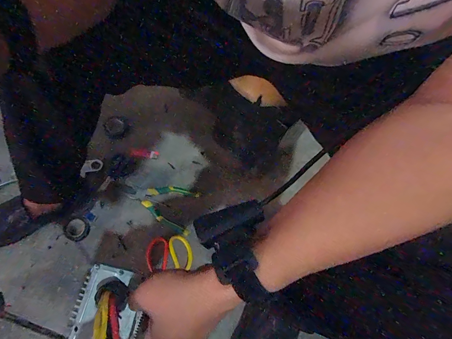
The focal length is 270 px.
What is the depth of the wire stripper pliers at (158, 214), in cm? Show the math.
Edge pixels: (124, 189), (187, 235)
True size across the view ~ 20.0 cm
Size in pixels = sqrt((187 - 124)**2 + (235 - 189)**2) = 78 px
Depth = focal length * true size / size in pixels = 270 * 20.0 / 78 = 69.2 cm
